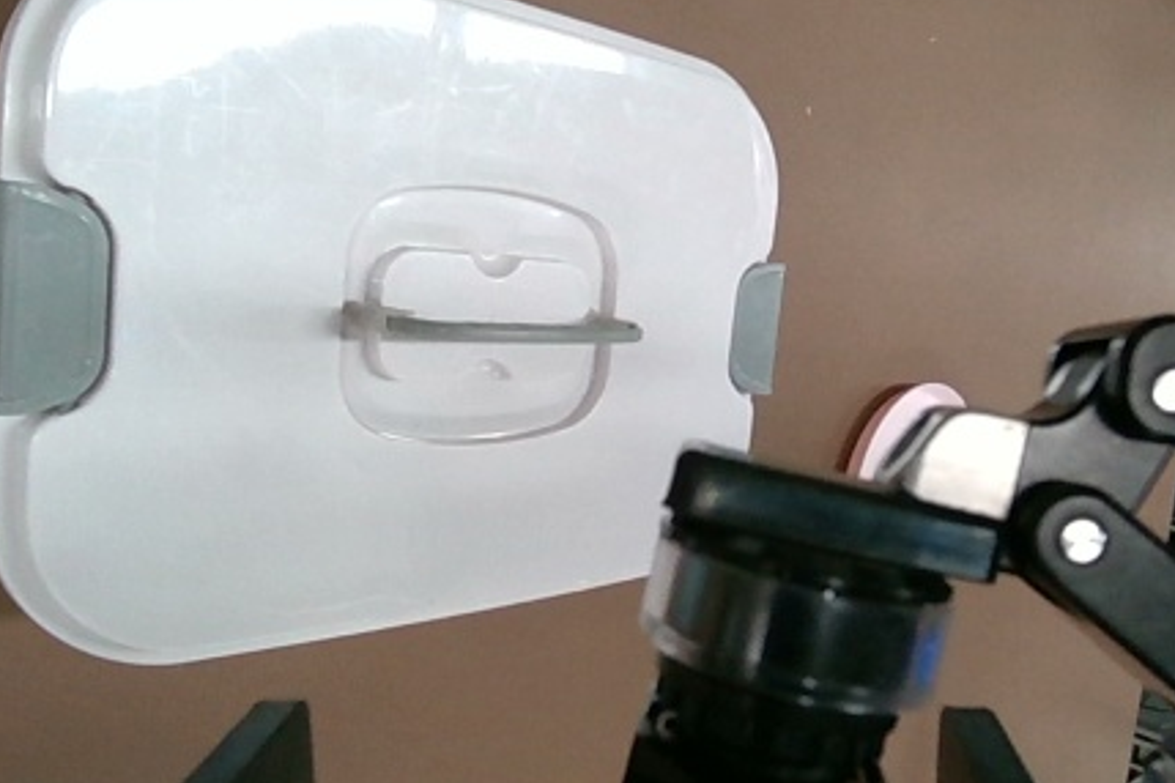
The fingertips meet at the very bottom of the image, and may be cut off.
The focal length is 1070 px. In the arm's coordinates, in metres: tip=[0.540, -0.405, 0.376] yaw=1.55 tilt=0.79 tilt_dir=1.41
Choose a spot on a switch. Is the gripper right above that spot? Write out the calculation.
Switch: at (792, 735)
Spot straight below the gripper: (133, 479)
Offset right in the image ≈ 0.036 m
Offset up in the image ≈ -0.009 m
Image right, in the arm's axes = (cos(yaw), sin(yaw)) = (cos(1.55), sin(1.55)) = (0.021, 1.000)
Image up, in the arm's axes = (-sin(yaw), cos(yaw)) = (-1.000, 0.021)
Move = offset right × image right + offset up × image up = 0.036 × (0.021, 1.000) + (-0.009) × (-1.000, 0.021) = (0.010, 0.036) m
New position = tip + move = (0.540, -0.405) + (0.010, 0.036) = (0.550, -0.369) m
Distance to move = √(0.010² + 0.036²) = 0.037 m
Lined up (within 0.02 m)? 0.037 ≥ 0.02, so no
